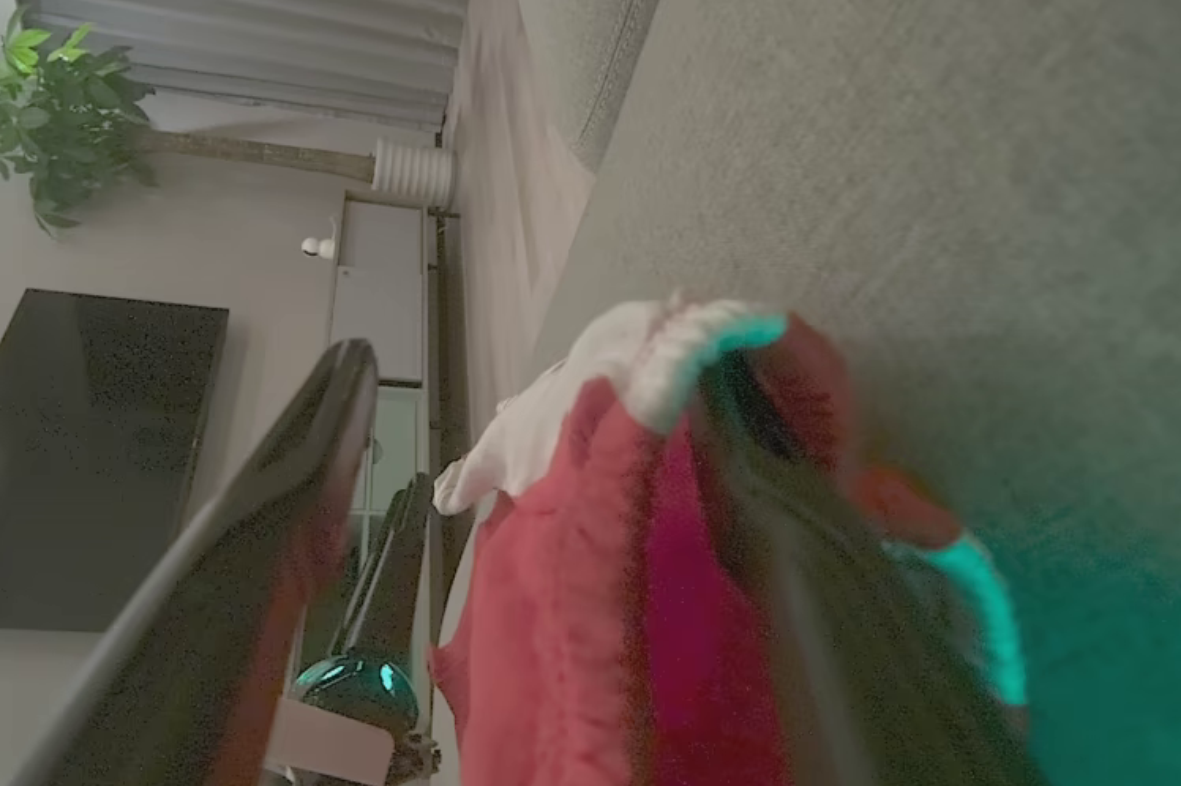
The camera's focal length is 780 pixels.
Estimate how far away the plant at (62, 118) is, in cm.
322.6
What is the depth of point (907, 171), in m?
0.119
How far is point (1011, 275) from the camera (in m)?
0.098
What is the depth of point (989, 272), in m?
0.101
